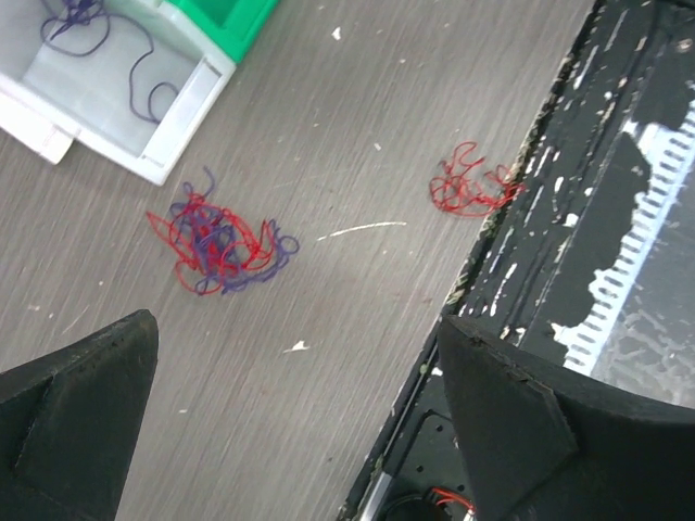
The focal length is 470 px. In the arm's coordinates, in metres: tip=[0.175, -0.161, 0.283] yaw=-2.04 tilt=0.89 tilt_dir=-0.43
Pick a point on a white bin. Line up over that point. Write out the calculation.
White bin: at (160, 163)
Spot straight below the gripper: (315, 288)
Offset right in the picture: about -0.127 m
Offset up in the picture: about 0.104 m
Picture right, in the arm's axes = (cos(yaw), sin(yaw)) = (cos(-2.04), sin(-2.04)) = (-0.452, -0.892)
Picture up, in the arm's axes = (-sin(yaw), cos(yaw)) = (0.892, -0.452)
Move = offset right * picture right + offset up * picture up = -0.127 * (-0.452, -0.892) + 0.104 * (0.892, -0.452) = (0.150, 0.066) m
Goal = tip + move = (0.175, -0.161) + (0.150, 0.066) = (0.325, -0.095) m
Length of the move = sqrt(0.150^2 + 0.066^2) = 0.164 m
Lined up already (within 0.02 m)? 0.164 >= 0.02, so no
